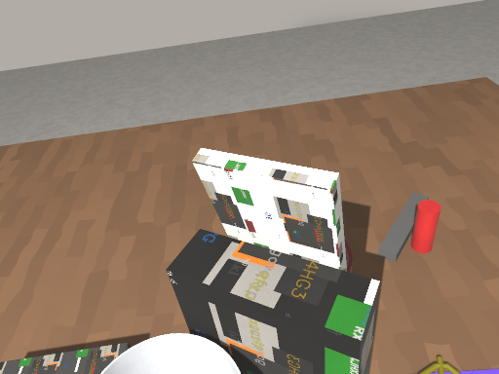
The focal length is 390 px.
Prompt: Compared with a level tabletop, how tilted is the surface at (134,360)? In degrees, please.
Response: 88 deg

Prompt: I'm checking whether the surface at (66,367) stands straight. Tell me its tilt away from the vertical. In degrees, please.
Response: 90 deg

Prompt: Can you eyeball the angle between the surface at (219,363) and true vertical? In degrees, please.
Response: 3 deg

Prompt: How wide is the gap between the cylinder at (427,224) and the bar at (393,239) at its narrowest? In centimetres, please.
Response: 0.5 centimetres

